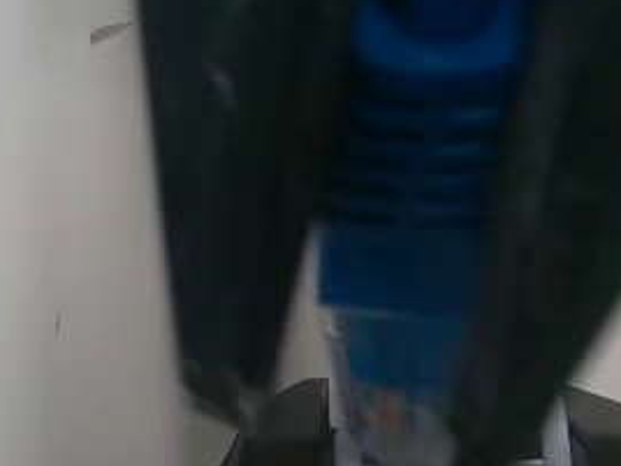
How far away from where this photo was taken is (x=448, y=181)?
5.7 centimetres

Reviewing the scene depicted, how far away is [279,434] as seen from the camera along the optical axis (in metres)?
0.076

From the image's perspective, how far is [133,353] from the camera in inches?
4.85

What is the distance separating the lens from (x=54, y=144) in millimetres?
142

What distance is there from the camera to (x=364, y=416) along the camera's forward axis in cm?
6.7

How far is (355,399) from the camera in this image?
0.066 meters

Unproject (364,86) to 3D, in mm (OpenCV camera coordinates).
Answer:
(3, -8, 55)

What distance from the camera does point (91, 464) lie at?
11.6cm

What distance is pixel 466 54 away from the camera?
0.055m

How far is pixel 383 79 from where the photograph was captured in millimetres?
54
